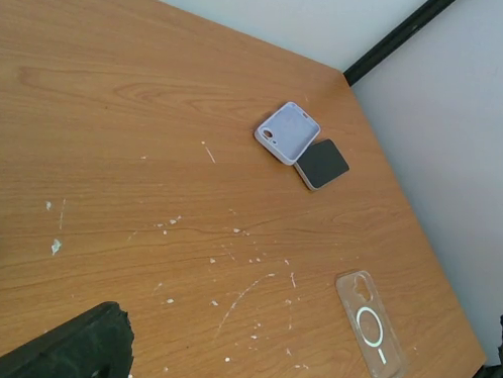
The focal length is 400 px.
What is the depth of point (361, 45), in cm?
92.5
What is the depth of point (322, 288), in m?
0.528
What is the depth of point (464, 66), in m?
0.832
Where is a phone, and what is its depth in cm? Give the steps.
Position in the image: (320, 164)
Endpoints: (309, 146), (330, 180)
Span in pixels = sqrt((330 - 309)^2 + (180 - 146)^2) = 40 px
Physical span ≈ 6.8 cm
Distance = focal length * physical span / span in pixels = 400 * 6.8 / 40 = 68.0 cm
